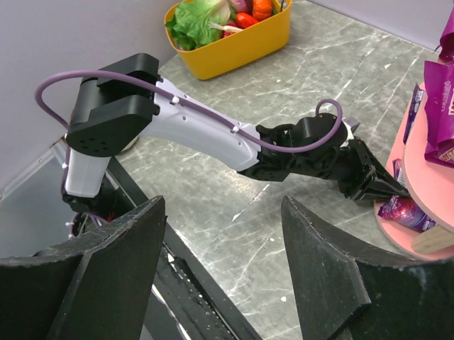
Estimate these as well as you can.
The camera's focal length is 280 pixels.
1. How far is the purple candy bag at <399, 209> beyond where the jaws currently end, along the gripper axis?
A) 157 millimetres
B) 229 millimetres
A) 157 millimetres
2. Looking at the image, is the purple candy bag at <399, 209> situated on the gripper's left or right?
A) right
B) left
A) right
